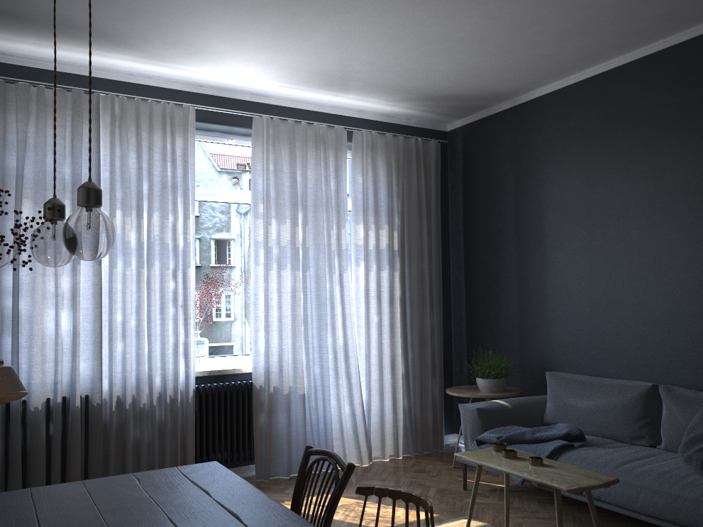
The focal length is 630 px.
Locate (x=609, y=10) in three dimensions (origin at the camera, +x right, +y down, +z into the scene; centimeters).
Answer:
(150, -148, 369)

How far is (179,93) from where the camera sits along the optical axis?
4.75 meters

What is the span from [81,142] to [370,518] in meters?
3.07

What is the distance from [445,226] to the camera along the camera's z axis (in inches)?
235

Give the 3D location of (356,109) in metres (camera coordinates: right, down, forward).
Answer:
(0.04, -1.34, 5.49)

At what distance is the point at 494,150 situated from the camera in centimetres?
549

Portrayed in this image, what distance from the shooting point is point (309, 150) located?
200 inches

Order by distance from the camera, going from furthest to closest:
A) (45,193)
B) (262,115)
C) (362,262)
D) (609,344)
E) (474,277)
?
(474,277) > (362,262) > (262,115) > (609,344) > (45,193)

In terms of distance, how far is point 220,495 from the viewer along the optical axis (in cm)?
197

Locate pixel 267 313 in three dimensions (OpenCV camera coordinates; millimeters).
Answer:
(-640, 382, 4766)

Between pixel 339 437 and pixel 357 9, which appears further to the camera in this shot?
pixel 339 437

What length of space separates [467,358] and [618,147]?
2.30 metres

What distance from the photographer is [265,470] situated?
4.69 meters

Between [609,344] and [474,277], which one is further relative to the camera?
[474,277]

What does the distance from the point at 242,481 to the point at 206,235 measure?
3.15 m

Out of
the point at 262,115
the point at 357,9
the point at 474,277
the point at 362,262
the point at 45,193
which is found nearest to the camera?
the point at 357,9

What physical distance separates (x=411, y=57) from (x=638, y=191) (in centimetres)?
179

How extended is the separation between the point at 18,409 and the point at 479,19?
3.71 metres

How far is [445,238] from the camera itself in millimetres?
5964

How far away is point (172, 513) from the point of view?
71.1 inches

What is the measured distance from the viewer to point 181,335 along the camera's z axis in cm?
449

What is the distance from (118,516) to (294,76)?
3.57 m

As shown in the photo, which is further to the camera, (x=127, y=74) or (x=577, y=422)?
(x=127, y=74)
